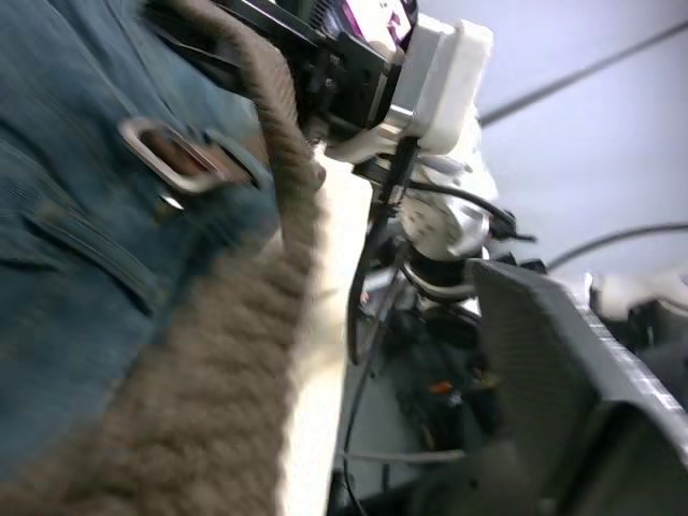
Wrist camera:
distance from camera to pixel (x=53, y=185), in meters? 0.165 meters
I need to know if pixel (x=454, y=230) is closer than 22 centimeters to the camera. nope
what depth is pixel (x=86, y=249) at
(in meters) 0.164 meters
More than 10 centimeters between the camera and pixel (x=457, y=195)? yep
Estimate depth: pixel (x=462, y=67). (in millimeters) 154 millimeters
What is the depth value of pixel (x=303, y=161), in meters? 0.110 meters
